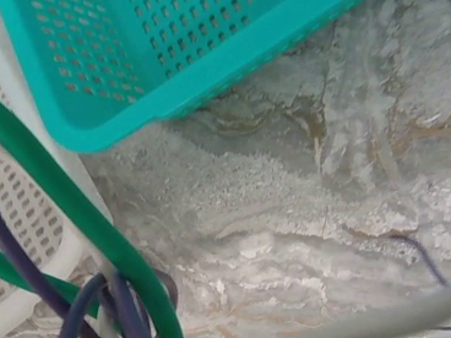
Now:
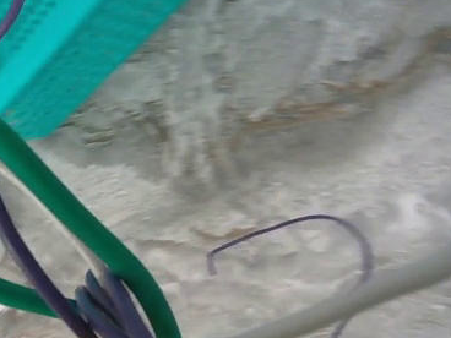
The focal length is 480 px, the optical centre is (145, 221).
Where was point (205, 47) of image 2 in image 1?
[375, 49]
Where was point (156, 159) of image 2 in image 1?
[306, 154]
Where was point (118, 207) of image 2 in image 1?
[255, 198]
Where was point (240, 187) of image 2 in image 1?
[402, 190]
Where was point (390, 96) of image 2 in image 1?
out of view
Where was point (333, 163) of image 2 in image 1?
out of view
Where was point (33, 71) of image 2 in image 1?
[270, 46]
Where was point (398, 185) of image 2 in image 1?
out of view
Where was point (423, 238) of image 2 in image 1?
out of view
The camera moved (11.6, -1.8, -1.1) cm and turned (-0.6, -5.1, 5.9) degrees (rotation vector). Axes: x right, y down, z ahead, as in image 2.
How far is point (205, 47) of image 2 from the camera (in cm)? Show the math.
In image 1: (375, 49)
Lens distortion: small
Corrected for the turn = (375, 49) rotated by (0.6, 5.1, -5.9) degrees = (410, 9)
Parallax in x = 410 - 205 = 205 px
Pixels from centre = 410 - 145 = 265 px
Depth = (focal length · move right - pixels from centre · move ahead) / parallax = (480 · 11.6 - 265 · (-1.1)) / 205 = (5568 - (-291.5)) / 205 = 5859.5 / 205 = 28.6 cm
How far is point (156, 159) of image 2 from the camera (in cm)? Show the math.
In image 1: (306, 154)
Lens distortion: small
Corrected for the turn = (306, 154) rotated by (0.6, 5.1, -5.9) degrees = (347, 127)
Parallax in x = 347 - 156 = 191 px
Pixels from centre = 347 - 145 = 202 px
Depth = (focal length · move right - pixels from centre · move ahead) / parallax = (480 · 11.6 - 202 · (-1.1)) / 191 = (5568 - (-222.2)) / 191 = 5790.2 / 191 = 30.3 cm
